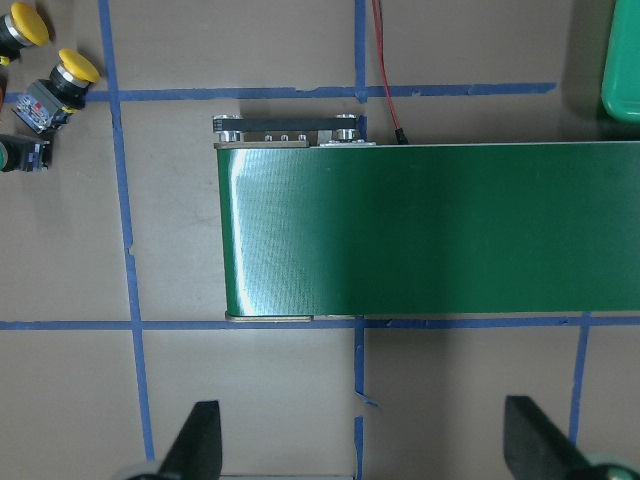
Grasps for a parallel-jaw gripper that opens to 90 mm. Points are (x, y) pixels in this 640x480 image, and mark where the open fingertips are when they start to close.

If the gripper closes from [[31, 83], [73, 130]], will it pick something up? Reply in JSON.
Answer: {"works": true}

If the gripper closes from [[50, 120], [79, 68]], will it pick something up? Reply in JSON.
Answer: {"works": false, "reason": "too_narrow"}

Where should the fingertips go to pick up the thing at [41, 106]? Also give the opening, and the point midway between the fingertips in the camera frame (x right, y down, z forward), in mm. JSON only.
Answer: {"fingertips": [[42, 71], [87, 118]], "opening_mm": 58, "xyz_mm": [-246, -140, 441]}

